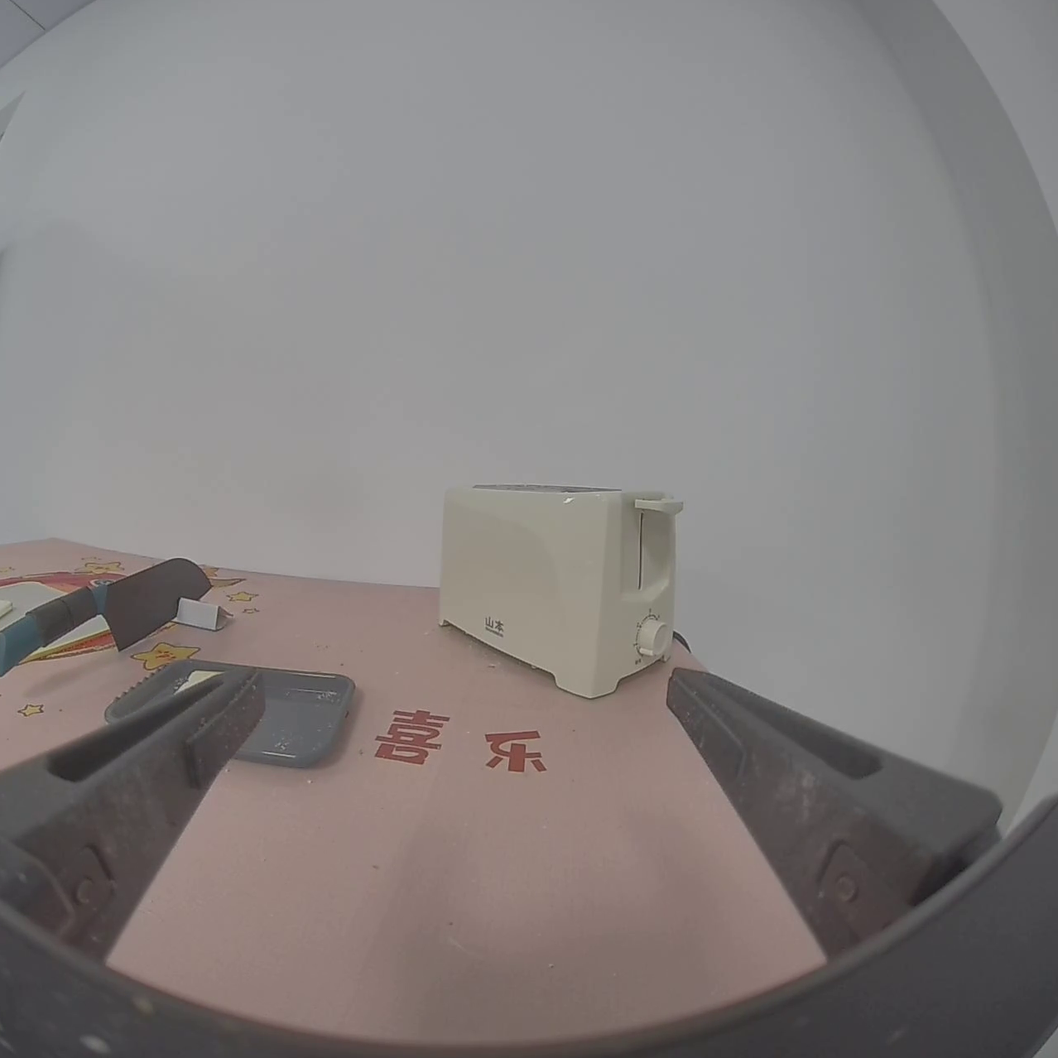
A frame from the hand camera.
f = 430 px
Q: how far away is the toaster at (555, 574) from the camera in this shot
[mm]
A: Roughly 343 mm.
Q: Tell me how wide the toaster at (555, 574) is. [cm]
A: Something like 15.7 cm.
